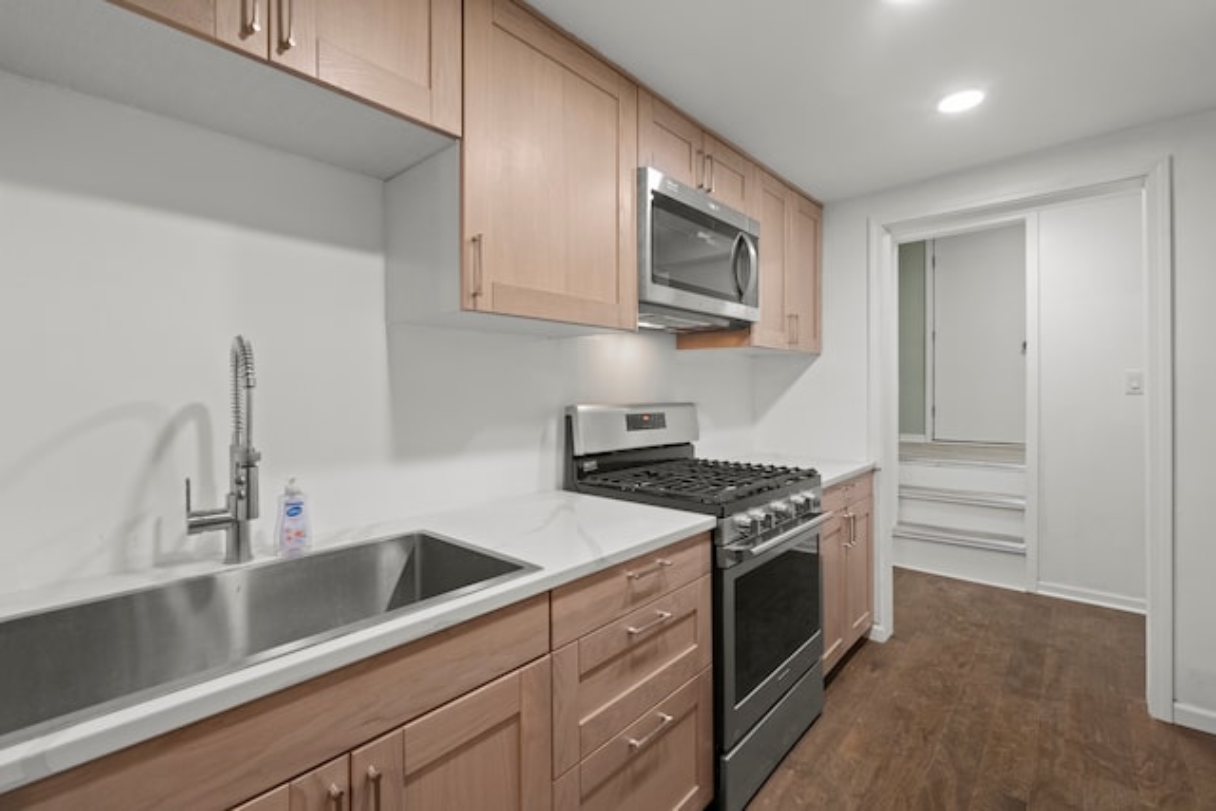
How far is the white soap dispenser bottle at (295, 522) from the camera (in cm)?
127.7
